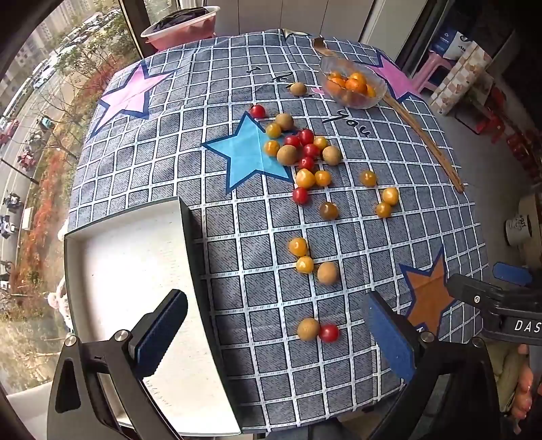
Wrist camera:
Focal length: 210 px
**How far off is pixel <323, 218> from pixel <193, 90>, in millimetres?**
325 mm.

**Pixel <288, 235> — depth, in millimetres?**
251 mm.

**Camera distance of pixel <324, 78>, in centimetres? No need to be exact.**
27 cm.

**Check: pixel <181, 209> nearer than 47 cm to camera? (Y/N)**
Y.

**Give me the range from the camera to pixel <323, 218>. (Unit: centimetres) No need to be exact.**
25 cm.

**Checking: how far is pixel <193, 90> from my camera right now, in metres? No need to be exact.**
0.30 m.

